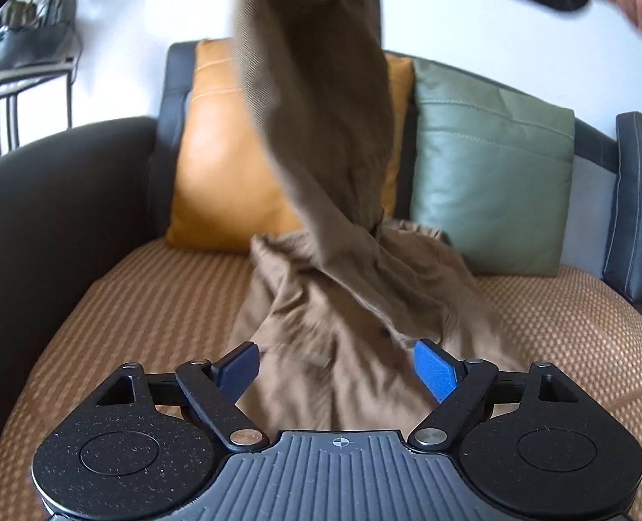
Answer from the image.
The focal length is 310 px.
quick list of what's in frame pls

sofa, cushions, brown garment, gripper, part of a dark stand

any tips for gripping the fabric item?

Pinch a fold gently, lift slowly

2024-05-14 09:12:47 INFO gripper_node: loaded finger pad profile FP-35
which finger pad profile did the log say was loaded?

The log says finger pad profile FP-35 was loaded.

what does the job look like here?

It looks like a brown garment is being handled on a sofa, maybe picked up or laid down.

How far is the orange cushion near (225,166) from where the picture was taken? Use a full sentence.

The orange cushion near (225,166) sits 48 cm from the camera.

